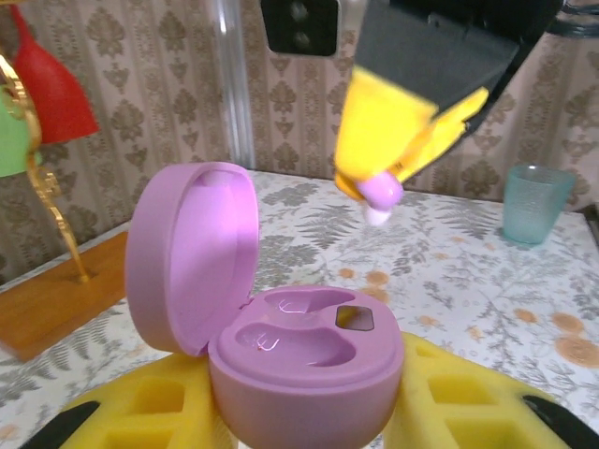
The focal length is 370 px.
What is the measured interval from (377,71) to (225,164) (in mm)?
78

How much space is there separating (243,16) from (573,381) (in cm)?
81.8

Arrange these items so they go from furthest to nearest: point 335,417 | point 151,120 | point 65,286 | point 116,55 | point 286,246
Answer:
point 151,120 → point 116,55 → point 286,246 → point 65,286 → point 335,417

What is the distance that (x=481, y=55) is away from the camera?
12.9 cm

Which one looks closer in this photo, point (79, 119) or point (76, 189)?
point (79, 119)

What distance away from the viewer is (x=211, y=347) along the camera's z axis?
71mm

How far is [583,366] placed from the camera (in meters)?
0.325

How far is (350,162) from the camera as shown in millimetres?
139

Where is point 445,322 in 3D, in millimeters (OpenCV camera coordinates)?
(150, 102, 382)

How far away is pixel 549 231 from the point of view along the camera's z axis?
0.501 metres

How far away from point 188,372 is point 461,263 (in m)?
0.469

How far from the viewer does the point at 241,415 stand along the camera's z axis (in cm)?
6.3

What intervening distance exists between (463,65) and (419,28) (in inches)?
0.88

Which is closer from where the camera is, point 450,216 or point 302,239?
point 302,239

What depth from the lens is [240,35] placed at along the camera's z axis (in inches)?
30.88

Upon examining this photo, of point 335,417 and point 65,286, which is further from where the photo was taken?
point 65,286

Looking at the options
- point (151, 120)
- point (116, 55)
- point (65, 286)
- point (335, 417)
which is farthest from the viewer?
point (151, 120)

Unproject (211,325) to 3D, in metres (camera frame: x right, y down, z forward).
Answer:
(-0.020, 0.022, 0.080)

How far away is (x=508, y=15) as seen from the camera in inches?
5.14

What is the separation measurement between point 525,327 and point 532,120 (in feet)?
1.331

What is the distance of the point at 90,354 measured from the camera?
1.179 ft

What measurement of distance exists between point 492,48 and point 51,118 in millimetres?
485

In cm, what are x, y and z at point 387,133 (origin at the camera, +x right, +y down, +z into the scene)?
(3.0, -3.3, 13.0)
